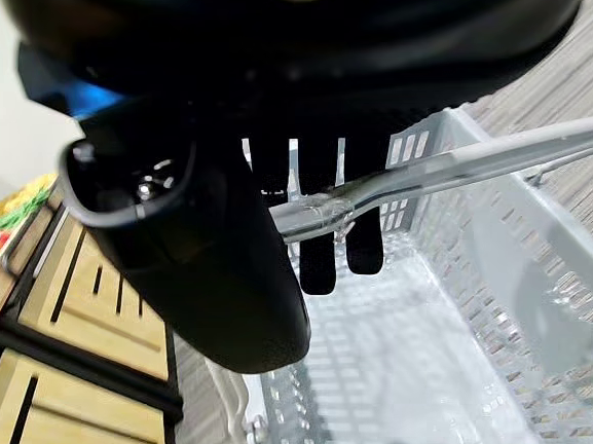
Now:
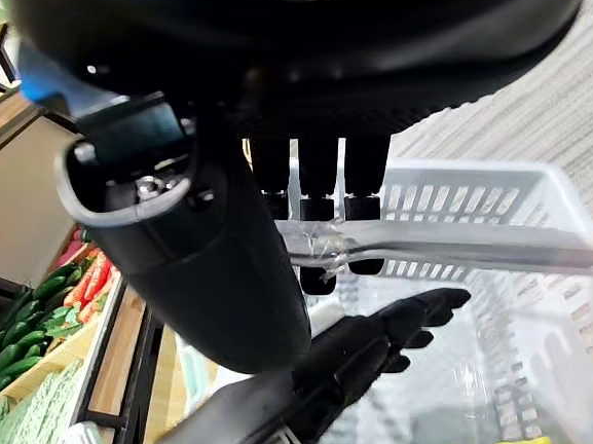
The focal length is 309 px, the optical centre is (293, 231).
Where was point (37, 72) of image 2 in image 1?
on the gripper
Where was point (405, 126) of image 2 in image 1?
on the gripper
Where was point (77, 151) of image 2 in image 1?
on the gripper
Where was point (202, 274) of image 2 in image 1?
on the gripper
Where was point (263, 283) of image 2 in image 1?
on the gripper
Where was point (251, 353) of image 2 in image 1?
on the gripper
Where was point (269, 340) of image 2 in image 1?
on the gripper
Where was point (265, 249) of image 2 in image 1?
on the gripper
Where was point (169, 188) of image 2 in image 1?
moved
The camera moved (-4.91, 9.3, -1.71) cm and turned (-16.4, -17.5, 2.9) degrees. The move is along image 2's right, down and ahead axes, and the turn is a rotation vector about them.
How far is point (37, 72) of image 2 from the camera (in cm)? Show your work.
Match in image 1: it moves with the camera, so can't triangulate
Depth ≈ 4.9 cm
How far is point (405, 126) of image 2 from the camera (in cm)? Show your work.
Match in image 1: it moves with the camera, so can't triangulate
Depth ≈ 7.0 cm
